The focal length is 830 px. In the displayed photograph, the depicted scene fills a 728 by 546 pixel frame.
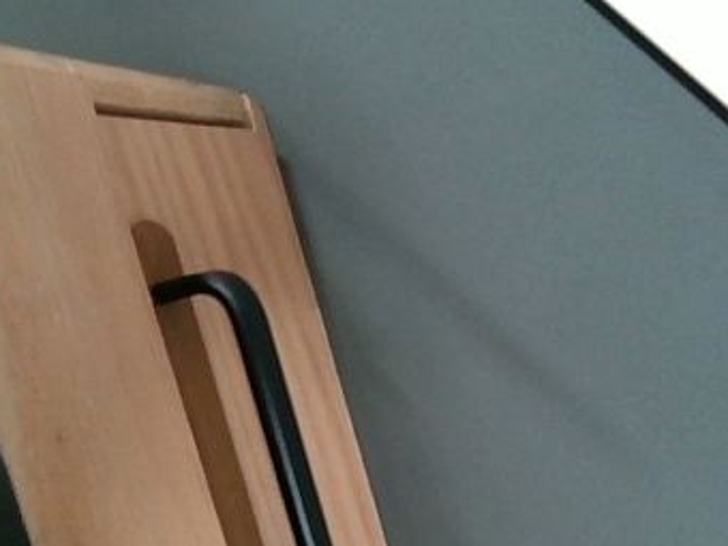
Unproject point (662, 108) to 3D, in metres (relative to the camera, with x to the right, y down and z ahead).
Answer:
(0.118, -0.065, 0.335)

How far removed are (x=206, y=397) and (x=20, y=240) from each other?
0.326ft

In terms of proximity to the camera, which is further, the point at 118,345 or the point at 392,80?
the point at 392,80

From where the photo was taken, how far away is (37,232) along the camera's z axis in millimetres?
209

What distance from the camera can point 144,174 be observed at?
11.28 inches

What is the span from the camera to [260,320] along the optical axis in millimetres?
274

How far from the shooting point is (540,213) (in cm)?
35.6

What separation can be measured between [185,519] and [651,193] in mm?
224

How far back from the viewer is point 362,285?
38.9 centimetres

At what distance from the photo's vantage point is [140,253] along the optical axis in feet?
0.89

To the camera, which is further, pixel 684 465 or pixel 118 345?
pixel 684 465

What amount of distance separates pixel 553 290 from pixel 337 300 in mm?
101

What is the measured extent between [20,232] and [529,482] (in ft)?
0.84

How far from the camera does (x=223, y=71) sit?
0.40 meters

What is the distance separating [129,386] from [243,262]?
116 mm

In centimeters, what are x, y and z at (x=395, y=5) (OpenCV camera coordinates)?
(1.3, -11.6, 36.6)

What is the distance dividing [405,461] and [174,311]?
0.16 m

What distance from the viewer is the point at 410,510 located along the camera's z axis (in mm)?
395

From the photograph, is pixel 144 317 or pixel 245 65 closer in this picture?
pixel 144 317

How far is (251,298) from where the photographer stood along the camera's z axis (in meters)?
0.28

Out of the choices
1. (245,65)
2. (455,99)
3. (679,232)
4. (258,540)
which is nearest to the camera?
(258,540)

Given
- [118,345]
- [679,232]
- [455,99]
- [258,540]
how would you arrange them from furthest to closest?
[455,99] > [679,232] > [258,540] > [118,345]

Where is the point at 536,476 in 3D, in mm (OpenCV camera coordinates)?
(78, 92, 372)
